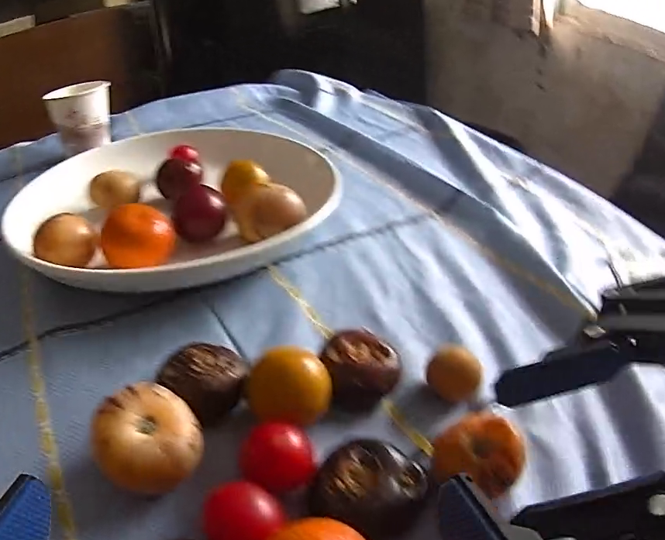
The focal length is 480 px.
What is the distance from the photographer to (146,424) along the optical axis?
0.551ft

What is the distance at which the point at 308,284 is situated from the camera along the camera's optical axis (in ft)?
0.984

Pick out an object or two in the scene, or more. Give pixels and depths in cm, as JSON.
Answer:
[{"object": "white plate", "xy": [173, 283], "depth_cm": 25.6}, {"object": "striped orange fruit", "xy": [479, 450], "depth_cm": 17.4}, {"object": "paper cup", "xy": [77, 109], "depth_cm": 44.0}]

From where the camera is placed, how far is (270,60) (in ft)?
4.379

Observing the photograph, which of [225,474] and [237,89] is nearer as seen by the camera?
[225,474]

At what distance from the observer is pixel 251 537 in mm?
141

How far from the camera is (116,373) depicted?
224 mm

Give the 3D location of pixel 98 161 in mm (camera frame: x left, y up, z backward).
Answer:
(212, 109, -402)

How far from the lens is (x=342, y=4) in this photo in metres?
1.382

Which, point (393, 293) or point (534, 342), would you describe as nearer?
point (534, 342)

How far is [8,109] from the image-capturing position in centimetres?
101.6

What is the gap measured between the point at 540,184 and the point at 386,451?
378 mm

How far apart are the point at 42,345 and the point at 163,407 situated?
0.116 m

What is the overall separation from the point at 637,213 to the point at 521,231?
101.1 cm

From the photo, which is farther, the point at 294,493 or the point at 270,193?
the point at 270,193

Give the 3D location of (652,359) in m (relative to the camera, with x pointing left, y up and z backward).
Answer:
(-0.131, -0.028, -0.158)

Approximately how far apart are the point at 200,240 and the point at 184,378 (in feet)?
0.430

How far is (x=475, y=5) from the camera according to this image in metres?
1.408
